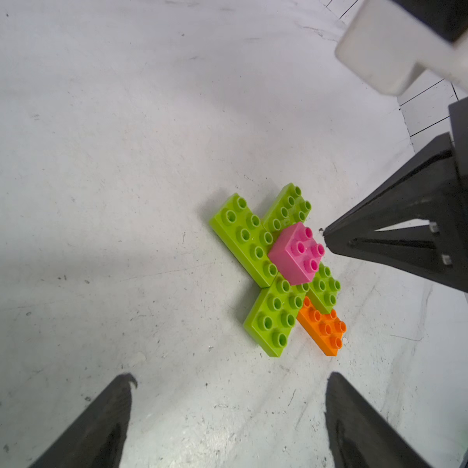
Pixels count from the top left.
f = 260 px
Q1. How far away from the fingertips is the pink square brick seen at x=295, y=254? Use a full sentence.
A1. Distance from the claw tips to the pink square brick seen at x=295, y=254 is estimated at 0.116 m.

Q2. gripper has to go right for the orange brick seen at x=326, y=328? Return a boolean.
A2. True

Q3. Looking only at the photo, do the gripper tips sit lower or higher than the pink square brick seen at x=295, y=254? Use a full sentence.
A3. The gripper tips are lower in the photo.

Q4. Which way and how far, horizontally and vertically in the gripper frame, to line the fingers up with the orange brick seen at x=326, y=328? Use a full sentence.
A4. The alignment correction needed for the orange brick seen at x=326, y=328 in the gripper frame is 0.095 m to the right and 0.081 m down.

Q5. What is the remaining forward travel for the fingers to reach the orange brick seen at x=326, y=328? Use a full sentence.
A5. Along where the gripper points, the separation between its tips and the orange brick seen at x=326, y=328 is 0.104 m.

